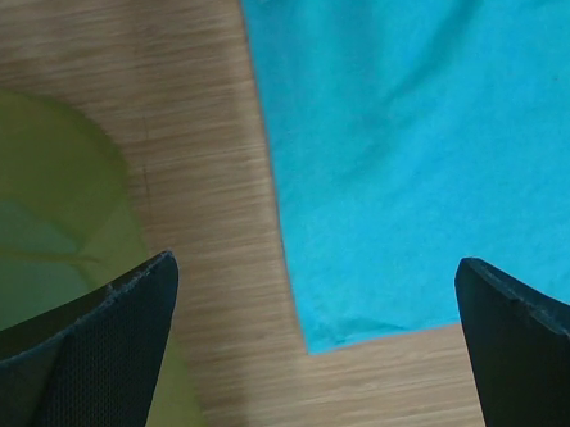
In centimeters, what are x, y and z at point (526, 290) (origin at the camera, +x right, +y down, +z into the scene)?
(5.6, 1.8, 11.1)

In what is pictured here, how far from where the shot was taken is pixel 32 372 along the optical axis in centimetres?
7.9

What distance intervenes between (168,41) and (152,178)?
68mm

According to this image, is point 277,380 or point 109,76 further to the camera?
point 277,380

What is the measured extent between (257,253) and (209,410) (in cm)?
11.8

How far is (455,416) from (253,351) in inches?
5.55

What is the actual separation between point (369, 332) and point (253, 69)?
0.162 meters

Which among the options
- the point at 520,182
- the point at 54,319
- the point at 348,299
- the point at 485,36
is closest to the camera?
the point at 54,319

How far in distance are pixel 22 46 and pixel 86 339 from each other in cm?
19.0

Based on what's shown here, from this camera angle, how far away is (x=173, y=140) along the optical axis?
25.2cm

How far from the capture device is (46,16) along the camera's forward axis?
0.756 feet

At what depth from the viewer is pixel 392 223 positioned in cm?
26.6

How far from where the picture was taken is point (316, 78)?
235mm

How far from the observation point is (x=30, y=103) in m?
0.215

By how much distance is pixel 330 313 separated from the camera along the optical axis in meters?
0.290

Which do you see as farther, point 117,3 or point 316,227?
point 316,227

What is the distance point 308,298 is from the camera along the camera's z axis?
0.940ft

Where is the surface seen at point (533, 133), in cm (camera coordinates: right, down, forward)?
(12.5, -4.0, 24.2)

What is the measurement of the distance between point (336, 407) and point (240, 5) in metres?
0.243

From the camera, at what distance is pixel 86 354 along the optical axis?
9.6 cm

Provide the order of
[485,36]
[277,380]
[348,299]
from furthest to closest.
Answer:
[277,380] > [348,299] > [485,36]

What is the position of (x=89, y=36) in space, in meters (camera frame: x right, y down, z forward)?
(-0.088, -0.080, 0.233)

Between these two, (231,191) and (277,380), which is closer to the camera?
(231,191)
